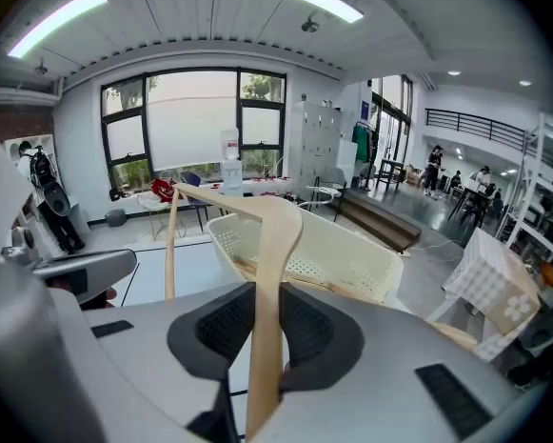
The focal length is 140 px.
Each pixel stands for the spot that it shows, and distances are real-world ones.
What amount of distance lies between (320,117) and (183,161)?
2.610 meters

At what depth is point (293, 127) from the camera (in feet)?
7.504

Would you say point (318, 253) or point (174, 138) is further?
point (174, 138)

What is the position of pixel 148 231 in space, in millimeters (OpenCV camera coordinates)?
(-1999, 180, 1790)

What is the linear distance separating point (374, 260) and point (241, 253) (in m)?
0.336

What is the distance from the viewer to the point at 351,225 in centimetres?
220.0

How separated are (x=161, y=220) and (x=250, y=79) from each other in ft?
9.941

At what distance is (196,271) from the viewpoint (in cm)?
35.7

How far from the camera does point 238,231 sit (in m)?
0.379

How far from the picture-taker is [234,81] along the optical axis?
1.879 meters

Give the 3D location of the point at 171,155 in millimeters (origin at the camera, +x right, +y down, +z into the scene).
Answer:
(-1919, -1186, 2116)

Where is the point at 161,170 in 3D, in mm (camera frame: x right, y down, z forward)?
(-2161, -941, 2150)

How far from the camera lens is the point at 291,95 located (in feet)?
6.958

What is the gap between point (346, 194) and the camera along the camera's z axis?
111.11 inches

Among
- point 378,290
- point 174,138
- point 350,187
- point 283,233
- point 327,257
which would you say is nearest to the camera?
point 283,233

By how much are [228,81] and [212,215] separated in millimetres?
2465

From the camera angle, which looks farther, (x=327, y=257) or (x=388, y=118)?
(x=388, y=118)

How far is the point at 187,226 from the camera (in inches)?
77.83

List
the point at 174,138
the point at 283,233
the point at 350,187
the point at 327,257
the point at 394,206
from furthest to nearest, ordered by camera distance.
the point at 350,187 → the point at 394,206 → the point at 174,138 → the point at 327,257 → the point at 283,233

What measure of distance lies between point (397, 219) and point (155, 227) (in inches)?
154.14

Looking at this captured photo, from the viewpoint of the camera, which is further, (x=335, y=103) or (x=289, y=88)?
(x=335, y=103)

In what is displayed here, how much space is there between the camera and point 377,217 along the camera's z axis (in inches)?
84.99

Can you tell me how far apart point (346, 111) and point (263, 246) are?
366.0 centimetres
